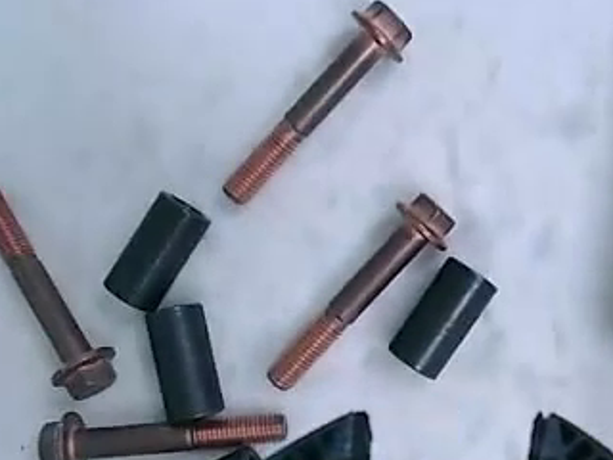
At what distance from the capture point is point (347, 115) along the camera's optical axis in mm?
274

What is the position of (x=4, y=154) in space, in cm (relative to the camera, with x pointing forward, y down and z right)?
(30.3, -2.4, -9.7)

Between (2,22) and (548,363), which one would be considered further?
(2,22)

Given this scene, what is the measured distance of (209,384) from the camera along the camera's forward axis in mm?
269

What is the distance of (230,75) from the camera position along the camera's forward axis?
0.286 meters

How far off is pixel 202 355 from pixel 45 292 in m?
0.054

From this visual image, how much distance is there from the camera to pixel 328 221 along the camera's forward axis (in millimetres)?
273

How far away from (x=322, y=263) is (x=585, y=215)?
8.2 cm

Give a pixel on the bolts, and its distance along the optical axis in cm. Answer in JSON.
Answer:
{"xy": [336, 83], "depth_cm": 26.5}

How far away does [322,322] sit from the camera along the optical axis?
0.263 metres

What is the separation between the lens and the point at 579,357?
0.822ft

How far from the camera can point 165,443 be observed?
0.898 ft

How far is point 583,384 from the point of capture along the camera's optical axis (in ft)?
0.819

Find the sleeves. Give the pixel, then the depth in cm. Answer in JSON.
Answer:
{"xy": [158, 250], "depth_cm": 27.2}

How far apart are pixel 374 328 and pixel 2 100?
143 millimetres

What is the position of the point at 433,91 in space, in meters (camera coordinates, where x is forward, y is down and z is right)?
(0.268, -0.043, 0.039)

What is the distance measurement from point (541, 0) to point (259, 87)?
3.60 inches
